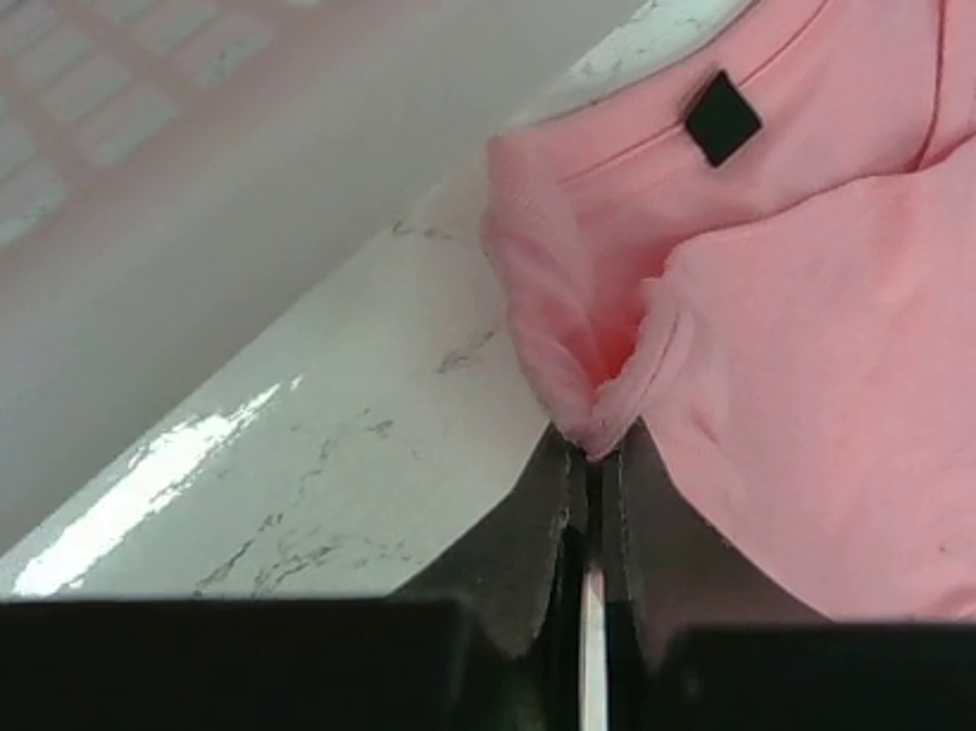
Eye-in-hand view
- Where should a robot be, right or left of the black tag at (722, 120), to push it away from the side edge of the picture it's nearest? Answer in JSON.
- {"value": "right"}
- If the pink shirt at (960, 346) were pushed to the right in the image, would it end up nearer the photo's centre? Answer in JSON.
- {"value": "no"}
